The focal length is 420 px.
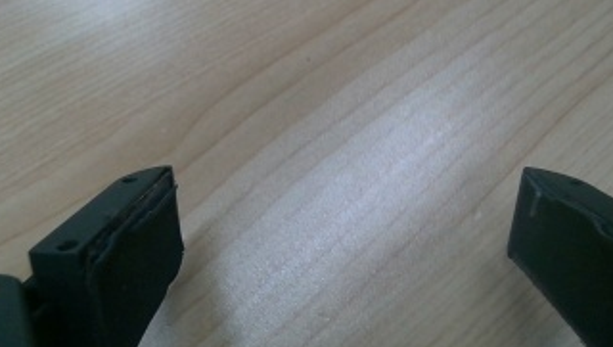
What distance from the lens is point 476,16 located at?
0.475 ft

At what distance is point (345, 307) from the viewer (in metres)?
0.103

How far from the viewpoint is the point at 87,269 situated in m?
0.065

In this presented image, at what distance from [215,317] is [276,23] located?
0.098 meters

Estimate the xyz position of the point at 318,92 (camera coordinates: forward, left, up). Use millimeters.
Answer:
(133, -4, 25)

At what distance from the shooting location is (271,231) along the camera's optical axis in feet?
0.371

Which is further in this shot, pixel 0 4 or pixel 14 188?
pixel 0 4

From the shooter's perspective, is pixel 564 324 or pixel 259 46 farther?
pixel 259 46

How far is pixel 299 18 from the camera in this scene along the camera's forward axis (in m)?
0.147

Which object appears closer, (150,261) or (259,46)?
(150,261)

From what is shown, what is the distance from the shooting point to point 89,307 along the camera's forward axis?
65 mm

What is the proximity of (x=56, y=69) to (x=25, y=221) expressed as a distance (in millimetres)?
54

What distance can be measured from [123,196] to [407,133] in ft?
0.264

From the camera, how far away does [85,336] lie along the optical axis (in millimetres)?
66

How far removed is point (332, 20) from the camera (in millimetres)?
146

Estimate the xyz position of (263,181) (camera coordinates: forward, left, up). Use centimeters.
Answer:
(12.0, 1.2, -0.2)

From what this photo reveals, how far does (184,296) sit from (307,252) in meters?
0.033

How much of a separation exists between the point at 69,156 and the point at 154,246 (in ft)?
0.201

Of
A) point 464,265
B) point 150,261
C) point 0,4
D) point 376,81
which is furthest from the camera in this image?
point 0,4

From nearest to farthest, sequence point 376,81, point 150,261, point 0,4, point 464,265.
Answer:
point 150,261, point 464,265, point 376,81, point 0,4

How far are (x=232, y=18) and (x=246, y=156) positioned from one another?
0.056 metres

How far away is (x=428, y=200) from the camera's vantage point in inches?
4.52

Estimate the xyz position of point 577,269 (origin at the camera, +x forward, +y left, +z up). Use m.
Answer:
(0.074, -0.050, -0.018)
